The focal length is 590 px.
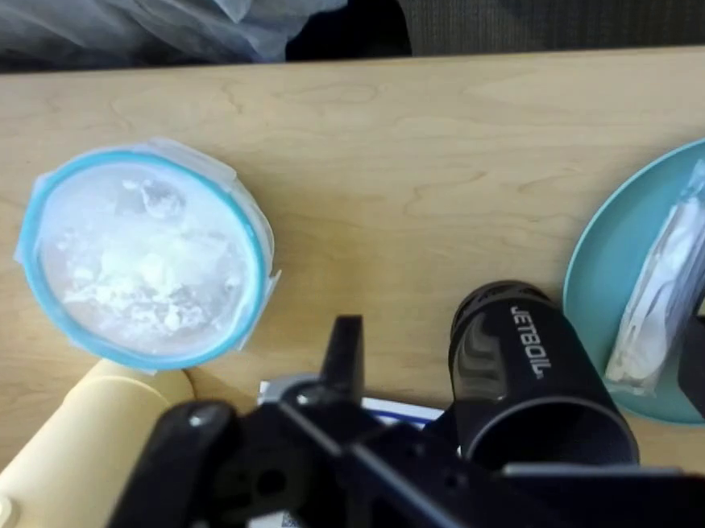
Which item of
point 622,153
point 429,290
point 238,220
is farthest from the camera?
point 429,290

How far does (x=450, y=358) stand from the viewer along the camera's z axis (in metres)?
0.47

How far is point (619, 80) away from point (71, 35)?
15.19 inches

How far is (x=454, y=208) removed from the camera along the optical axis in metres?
0.46

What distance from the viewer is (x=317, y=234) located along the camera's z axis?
0.48 meters

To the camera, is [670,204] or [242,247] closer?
[242,247]

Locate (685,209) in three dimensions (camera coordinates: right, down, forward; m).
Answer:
(0.260, -0.043, 0.441)

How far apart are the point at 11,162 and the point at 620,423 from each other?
465mm

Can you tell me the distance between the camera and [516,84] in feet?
1.38

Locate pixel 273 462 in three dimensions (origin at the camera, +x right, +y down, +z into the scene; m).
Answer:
(-0.015, 0.038, 0.113)

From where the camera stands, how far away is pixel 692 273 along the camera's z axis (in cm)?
45.5

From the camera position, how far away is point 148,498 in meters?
0.09

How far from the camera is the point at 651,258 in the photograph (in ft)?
1.51

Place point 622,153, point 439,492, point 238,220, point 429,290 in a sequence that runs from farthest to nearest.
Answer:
point 429,290
point 622,153
point 238,220
point 439,492

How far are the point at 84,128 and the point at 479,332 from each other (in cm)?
32.6

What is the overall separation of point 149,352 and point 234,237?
11.4 cm

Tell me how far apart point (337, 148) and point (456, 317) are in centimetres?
16.9

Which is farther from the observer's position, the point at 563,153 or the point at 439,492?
the point at 563,153

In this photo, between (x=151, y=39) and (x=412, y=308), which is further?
(x=412, y=308)

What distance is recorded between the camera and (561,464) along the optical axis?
381 millimetres

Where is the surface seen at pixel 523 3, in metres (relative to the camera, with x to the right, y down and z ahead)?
(0.336, -0.512, 1.139)

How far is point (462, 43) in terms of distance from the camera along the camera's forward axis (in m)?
1.18
